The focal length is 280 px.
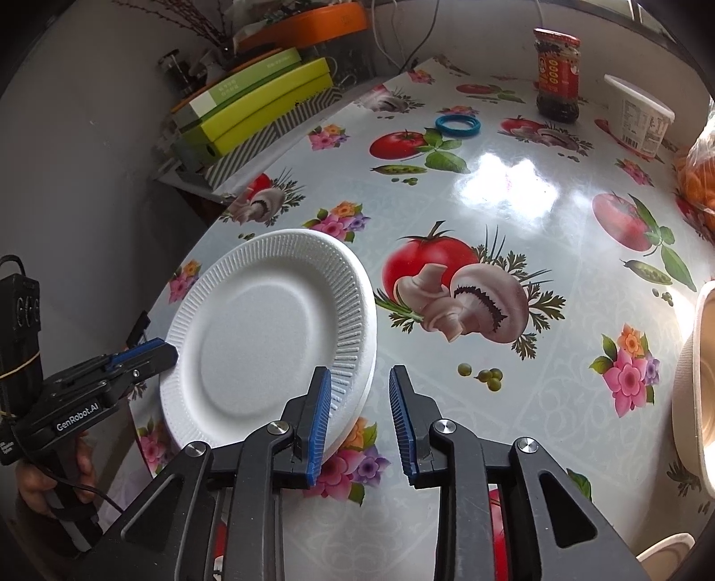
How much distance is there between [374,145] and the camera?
0.926 feet

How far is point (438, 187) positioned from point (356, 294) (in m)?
0.14

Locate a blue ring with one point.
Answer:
(458, 125)

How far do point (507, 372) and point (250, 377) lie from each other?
0.15 meters

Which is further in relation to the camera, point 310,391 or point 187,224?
point 187,224

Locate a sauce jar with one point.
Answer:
(557, 74)

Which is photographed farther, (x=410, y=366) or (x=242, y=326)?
(x=242, y=326)

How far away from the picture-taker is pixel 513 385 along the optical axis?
124mm

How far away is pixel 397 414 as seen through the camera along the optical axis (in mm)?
94

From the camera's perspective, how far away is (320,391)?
9.9cm

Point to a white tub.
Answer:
(639,116)

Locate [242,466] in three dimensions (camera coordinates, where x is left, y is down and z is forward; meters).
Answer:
(0.030, 0.042, 0.058)

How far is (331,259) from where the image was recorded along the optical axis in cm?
16.7

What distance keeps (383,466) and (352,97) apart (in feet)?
1.92

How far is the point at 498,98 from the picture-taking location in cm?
29.6

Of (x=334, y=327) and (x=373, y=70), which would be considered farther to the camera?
(x=373, y=70)

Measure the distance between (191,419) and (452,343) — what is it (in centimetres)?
17.3

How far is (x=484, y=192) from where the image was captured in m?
0.19

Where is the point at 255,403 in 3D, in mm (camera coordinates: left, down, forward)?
(60, 59, 147)

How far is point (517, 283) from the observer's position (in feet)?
0.50
